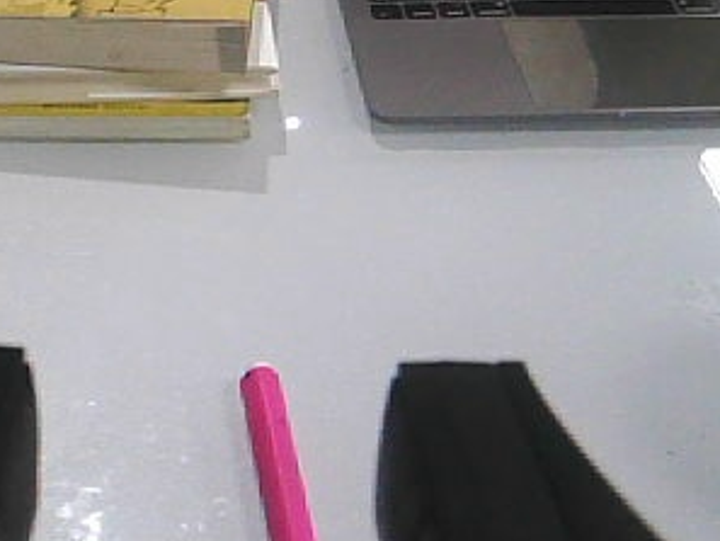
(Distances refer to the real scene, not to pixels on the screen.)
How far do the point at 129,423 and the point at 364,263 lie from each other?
13.4 centimetres

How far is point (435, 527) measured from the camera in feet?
0.293

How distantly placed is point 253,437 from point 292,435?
0.019 meters

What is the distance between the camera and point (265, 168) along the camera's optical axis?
573 mm

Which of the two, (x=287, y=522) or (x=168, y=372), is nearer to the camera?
(x=287, y=522)

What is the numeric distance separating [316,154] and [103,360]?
16.5 cm

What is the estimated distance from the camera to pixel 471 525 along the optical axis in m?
0.087

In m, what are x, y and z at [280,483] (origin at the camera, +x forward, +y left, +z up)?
(0.422, 0.028, -0.074)

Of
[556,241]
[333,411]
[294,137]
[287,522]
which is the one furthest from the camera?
[294,137]

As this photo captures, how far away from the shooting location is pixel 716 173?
601mm

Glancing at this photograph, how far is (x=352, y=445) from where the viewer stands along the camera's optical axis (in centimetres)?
45.9

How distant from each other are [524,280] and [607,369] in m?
0.056

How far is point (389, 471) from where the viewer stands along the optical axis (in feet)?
0.361

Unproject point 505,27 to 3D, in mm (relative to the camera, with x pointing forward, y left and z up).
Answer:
(666, -81, 135)

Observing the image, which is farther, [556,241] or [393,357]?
[556,241]

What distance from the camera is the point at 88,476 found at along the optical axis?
0.435 meters

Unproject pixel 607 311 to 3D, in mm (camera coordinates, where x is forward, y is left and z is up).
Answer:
(524, -103, -17)

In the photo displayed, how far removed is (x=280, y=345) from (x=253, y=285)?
0.036 m

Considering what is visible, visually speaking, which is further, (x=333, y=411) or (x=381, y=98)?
(x=381, y=98)

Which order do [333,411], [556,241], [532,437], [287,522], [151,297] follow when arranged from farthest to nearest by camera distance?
[556,241] → [151,297] → [333,411] → [287,522] → [532,437]

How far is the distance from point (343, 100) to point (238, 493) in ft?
0.825

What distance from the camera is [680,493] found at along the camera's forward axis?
0.460m

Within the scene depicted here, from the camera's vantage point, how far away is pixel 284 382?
47.8 cm
